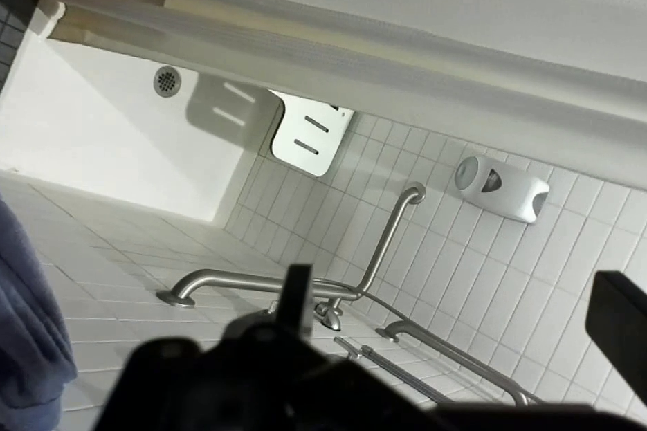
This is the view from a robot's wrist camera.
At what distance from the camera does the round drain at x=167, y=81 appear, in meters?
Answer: 1.727 meters
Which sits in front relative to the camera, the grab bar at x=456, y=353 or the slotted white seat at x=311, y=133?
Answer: the grab bar
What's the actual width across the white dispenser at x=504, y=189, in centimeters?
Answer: 14.3 centimeters
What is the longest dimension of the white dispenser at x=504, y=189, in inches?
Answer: 10.8 inches
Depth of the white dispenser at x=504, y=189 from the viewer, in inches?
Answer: 56.7 inches
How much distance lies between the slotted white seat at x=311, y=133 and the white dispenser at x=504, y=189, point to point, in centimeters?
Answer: 66.7 centimeters
